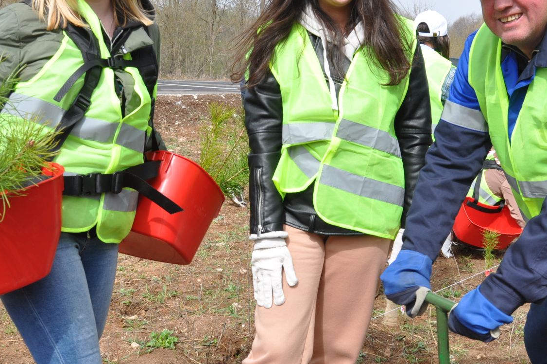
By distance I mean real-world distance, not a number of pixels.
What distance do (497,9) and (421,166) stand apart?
2.26 feet

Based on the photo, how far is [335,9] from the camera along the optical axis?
7.49 ft

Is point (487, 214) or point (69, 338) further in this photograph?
point (487, 214)

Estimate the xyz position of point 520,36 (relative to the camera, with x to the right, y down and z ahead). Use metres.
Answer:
(0.67, -0.40, 1.76)

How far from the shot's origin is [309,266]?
2.19m

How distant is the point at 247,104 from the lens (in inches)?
88.2

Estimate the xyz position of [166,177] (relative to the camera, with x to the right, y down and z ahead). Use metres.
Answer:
(-0.35, -0.02, 2.21)

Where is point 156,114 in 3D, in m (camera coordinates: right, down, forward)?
(-1.88, -1.09, 10.73)

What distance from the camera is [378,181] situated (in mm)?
2219

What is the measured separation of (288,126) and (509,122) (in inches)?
27.4

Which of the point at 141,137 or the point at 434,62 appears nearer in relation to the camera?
the point at 141,137

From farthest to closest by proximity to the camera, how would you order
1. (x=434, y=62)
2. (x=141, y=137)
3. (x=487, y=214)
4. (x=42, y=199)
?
(x=487, y=214)
(x=434, y=62)
(x=141, y=137)
(x=42, y=199)

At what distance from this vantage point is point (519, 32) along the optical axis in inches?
69.2

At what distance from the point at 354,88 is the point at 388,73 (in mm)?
130

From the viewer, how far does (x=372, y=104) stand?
7.13 feet

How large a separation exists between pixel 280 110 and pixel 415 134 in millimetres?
489

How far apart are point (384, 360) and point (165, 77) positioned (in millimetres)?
23652

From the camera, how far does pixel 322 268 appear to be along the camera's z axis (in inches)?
89.4

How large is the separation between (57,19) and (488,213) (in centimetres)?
422

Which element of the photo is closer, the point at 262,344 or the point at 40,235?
the point at 40,235

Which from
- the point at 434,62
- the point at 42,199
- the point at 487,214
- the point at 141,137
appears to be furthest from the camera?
the point at 487,214

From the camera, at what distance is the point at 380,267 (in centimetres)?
231

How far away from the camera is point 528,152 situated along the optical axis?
6.05 ft
